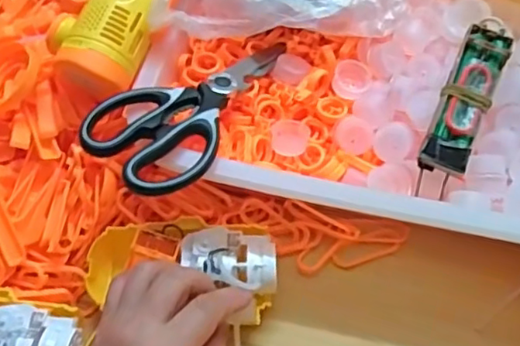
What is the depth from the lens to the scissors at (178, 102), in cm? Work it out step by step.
Edges: (78, 133), (269, 72)
True span across the line of sight ≈ 14.8 cm
Span in pixels = √((269 − 78)² + (133 − 72)²) = 201 px
Focal length ≈ 580 px
Depth = focal length × true span / span in pixels = 580 × 14.8 / 201 = 42.7 cm
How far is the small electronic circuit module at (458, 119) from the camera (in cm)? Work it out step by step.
Edges: (488, 19), (417, 196)
True span across the line of sight ≈ 13.6 cm
Span in pixels = √((488 − 417)² + (196 − 19)²) = 191 px
Depth = focal length × true span / span in pixels = 580 × 13.6 / 191 = 41.3 cm
